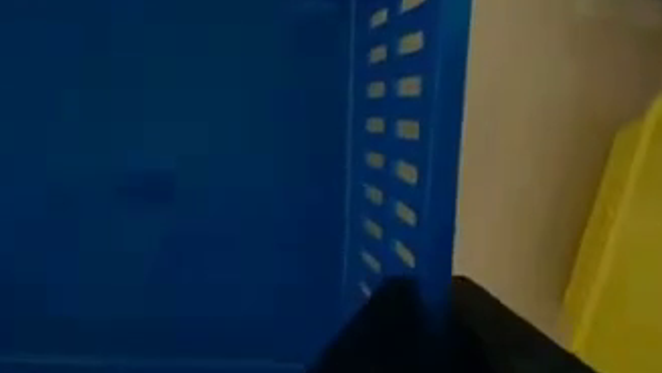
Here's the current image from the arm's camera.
> Would the blue basket at (94, 41) be right of centre in a horizontally flipped copy of this image?
yes
> Assuming x increases rightward, does the blue basket at (94, 41) have a smaller x-coordinate than the image's centre pixel?
yes
